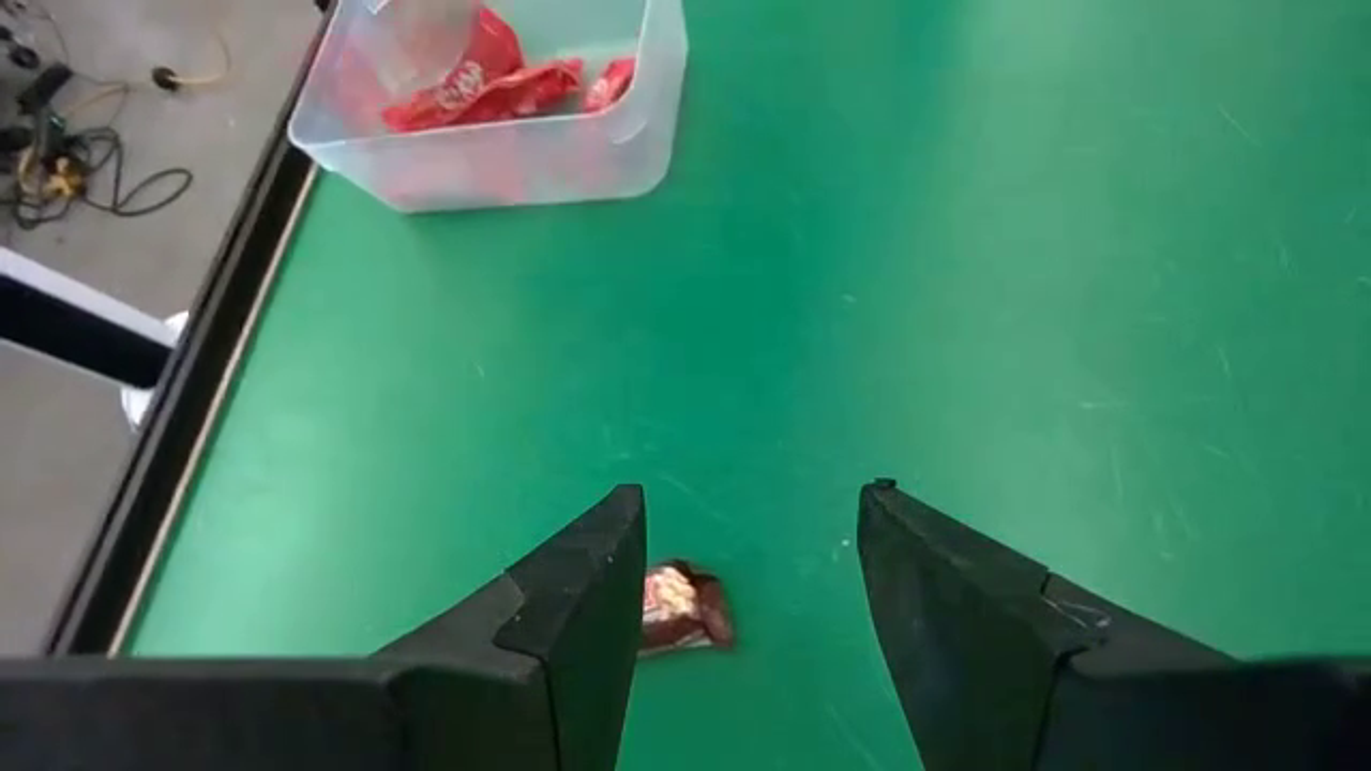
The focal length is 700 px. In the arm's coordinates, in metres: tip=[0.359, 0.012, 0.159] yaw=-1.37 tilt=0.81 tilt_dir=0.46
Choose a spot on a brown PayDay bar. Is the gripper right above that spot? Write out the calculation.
Brown PayDay bar: pixel (688, 622)
Spot straight below the gripper: (834, 621)
Gap right in the picture ≈ -0.052 m
Gap up in the picture ≈ 0.001 m
Picture right, in the arm's axes = (cos(yaw), sin(yaw)) = (cos(-1.37), sin(-1.37)) = (0.199, -0.980)
Picture up, in the arm's axes = (-sin(yaw), cos(yaw)) = (0.980, 0.199)
Move = gap right * picture right + gap up * picture up = -0.052 * (0.199, -0.980) + 0.001 * (0.980, 0.199) = (-0.009, 0.051) m
Target = tip + move = (0.359, 0.012) + (-0.009, 0.051) = (0.350, 0.063) m
Distance to move = sqrt((-0.009)^2 + 0.051^2) = 0.052 m
Lined up (within 0.02 m)? 0.052 >= 0.02, so no
